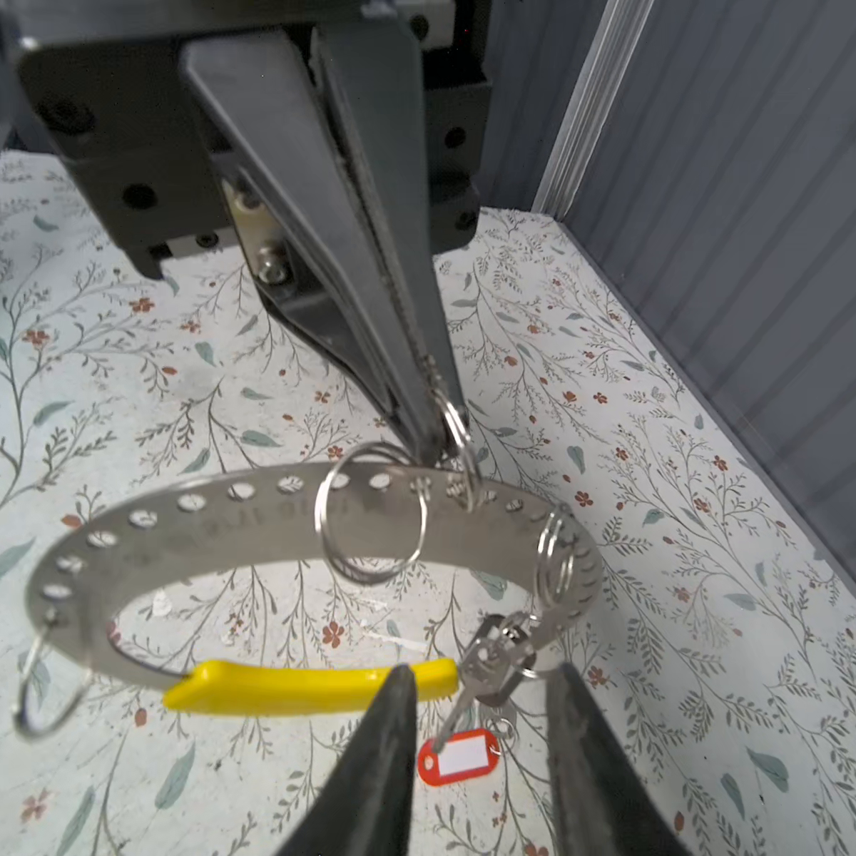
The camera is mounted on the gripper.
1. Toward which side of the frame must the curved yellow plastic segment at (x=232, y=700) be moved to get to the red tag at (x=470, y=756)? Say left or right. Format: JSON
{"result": "right"}
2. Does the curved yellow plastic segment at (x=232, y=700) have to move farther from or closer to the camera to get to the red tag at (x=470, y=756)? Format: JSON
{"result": "farther"}
